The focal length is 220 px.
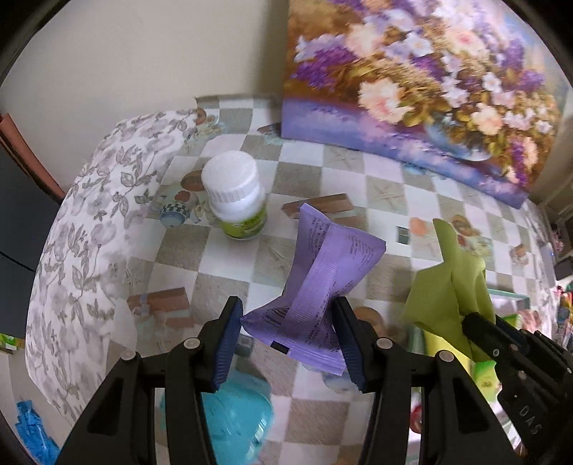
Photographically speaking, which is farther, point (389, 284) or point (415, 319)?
point (389, 284)

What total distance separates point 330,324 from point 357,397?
167mm

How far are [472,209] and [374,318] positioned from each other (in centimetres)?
29.1

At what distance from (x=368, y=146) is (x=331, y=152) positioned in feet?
0.215

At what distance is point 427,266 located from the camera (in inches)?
9.93

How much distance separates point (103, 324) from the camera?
0.705 feet

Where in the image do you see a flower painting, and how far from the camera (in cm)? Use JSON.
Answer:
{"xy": [411, 82], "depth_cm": 21.4}

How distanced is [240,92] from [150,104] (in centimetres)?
24.0

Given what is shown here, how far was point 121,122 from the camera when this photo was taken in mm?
398

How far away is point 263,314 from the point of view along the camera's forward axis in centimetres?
10.4

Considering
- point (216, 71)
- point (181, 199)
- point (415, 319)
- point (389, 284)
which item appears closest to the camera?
point (415, 319)

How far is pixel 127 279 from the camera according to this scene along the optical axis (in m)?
0.242

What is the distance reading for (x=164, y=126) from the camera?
0.368m

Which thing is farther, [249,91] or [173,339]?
[249,91]

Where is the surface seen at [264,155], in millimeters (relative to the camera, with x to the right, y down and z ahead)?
(-33, -140, 322)

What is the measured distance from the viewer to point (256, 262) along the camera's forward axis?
0.839ft

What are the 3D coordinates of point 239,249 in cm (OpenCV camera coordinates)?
(-5.5, 0.5, 26.2)

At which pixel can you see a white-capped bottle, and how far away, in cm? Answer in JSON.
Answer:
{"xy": [234, 196], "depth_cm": 17.9}

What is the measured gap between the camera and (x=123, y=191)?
0.302 metres

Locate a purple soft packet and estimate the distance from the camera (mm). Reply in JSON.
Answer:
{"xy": [322, 282], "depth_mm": 101}
